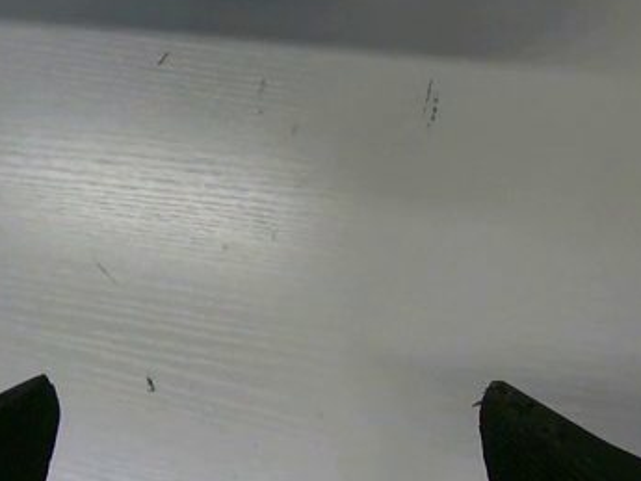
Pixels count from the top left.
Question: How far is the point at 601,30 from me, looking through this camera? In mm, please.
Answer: The point at 601,30 lies at roughly 293 mm from the camera.

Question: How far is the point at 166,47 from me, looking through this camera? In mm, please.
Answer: The point at 166,47 lies at roughly 323 mm from the camera.

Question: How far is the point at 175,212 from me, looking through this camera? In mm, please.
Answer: The point at 175,212 lies at roughly 321 mm from the camera.

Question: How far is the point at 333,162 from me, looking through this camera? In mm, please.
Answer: The point at 333,162 lies at roughly 310 mm from the camera.

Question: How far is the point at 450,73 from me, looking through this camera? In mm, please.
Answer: The point at 450,73 lies at roughly 302 mm from the camera.

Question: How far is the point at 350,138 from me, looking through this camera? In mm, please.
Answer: The point at 350,138 lies at roughly 309 mm from the camera.

